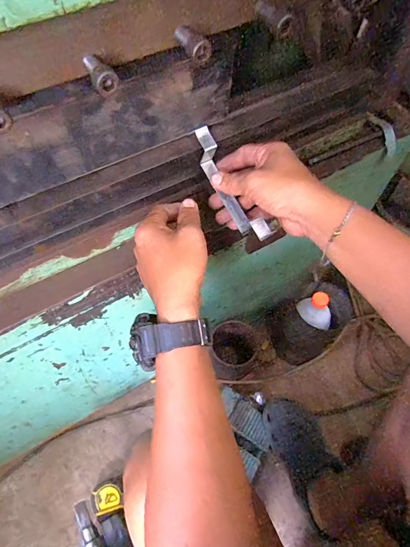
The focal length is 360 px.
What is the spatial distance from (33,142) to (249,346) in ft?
2.27

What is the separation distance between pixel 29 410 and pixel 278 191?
1.800 ft

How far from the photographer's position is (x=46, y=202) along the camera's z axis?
0.37 metres

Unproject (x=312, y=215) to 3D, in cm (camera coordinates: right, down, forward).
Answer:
(10.2, -5.5, 35.4)

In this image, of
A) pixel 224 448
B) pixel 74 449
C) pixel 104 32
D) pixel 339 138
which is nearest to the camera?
pixel 104 32

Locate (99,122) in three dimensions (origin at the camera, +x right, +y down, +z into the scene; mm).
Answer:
(-101, -143, 343)

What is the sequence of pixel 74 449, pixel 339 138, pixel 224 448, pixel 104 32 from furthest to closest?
1. pixel 74 449
2. pixel 339 138
3. pixel 224 448
4. pixel 104 32

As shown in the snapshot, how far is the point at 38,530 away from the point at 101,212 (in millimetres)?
692

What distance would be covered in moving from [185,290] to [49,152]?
183 millimetres

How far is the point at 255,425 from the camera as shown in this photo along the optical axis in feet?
2.63

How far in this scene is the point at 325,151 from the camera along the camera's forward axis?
54.7 centimetres

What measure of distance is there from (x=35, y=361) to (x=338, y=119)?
0.55 m

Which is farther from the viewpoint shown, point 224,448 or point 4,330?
point 4,330

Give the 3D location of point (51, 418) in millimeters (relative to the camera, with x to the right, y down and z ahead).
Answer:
(-298, 282, 671)

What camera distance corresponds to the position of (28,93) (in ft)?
0.92

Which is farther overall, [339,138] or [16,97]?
[339,138]

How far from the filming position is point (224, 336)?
86.5cm

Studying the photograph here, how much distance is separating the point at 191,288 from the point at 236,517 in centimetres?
19.3

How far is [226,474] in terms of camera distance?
294mm

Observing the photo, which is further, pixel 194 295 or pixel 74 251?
pixel 74 251

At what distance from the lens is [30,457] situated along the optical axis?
77.7 cm

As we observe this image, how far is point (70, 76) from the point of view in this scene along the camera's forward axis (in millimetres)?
286

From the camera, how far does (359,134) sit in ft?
1.83
